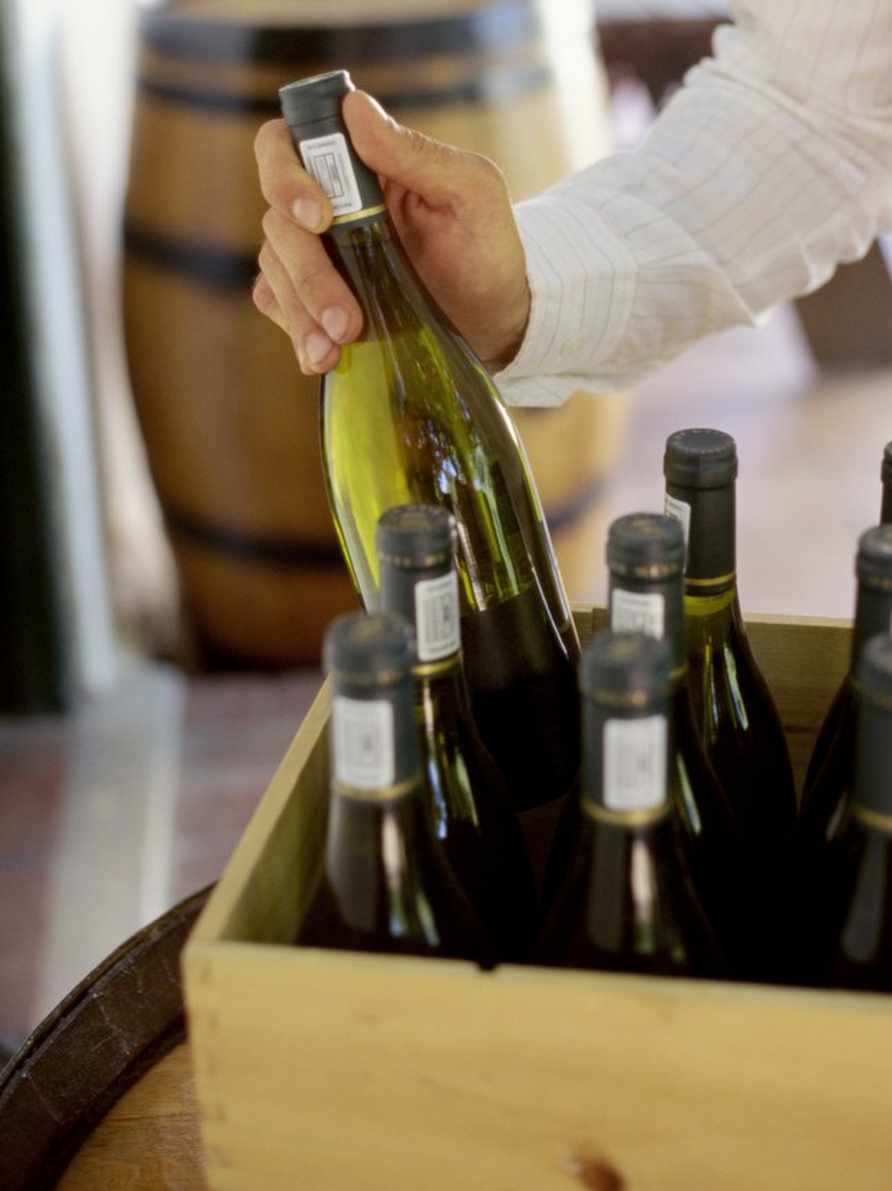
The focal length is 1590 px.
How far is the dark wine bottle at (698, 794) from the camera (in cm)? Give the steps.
Edge pixels: (649, 514), (730, 957)
Actual size ≈ 18.8 cm
Size in pixels = √((730 - 649)² + (957 - 514)²) = 450 px
Distance from the camera = focal length × actual size / size in pixels = 1590 × 18.8 / 450 = 66.4 cm
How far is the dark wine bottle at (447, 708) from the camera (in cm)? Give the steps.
Edge pixels: (403, 507), (507, 959)
Actual size ≈ 19.6 cm
Size in pixels = √((507 - 403)² + (959 - 507)²) = 464 px
Distance from the camera = focal length × actual size / size in pixels = 1590 × 19.6 / 464 = 67.2 cm
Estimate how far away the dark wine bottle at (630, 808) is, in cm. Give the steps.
Edge pixels: (648, 636), (622, 974)
Actual size ≈ 12.6 cm
Size in pixels = √((648 - 622)² + (974 - 636)²) = 339 px
Distance from the camera = focal length × actual size / size in pixels = 1590 × 12.6 / 339 = 59.1 cm
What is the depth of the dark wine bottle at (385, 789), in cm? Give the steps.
Edge pixels: (393, 618), (365, 952)
Actual size ≈ 12.4 cm
Size in pixels = √((393 - 365)² + (952 - 618)²) = 335 px
Distance from the camera = focal length × actual size / size in pixels = 1590 × 12.4 / 335 = 58.9 cm
